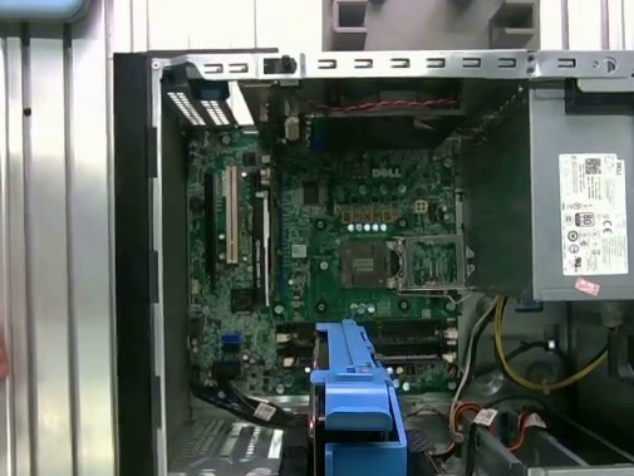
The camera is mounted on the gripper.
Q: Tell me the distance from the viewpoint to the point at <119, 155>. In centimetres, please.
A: The point at <119, 155> lies at roughly 30.0cm from the camera.
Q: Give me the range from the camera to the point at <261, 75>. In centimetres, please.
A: In this image, the depth of the point at <261, 75> is roughly 30.4cm.
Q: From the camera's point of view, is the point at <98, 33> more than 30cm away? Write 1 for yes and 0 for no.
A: 1
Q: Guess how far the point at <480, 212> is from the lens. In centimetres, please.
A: From the lens, the point at <480, 212> is about 41.4cm away.
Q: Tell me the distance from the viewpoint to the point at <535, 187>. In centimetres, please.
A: The point at <535, 187> sits 31.7cm from the camera.
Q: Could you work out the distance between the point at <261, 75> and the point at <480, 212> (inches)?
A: The distance separating the point at <261, 75> and the point at <480, 212> is roughly 8.5in.
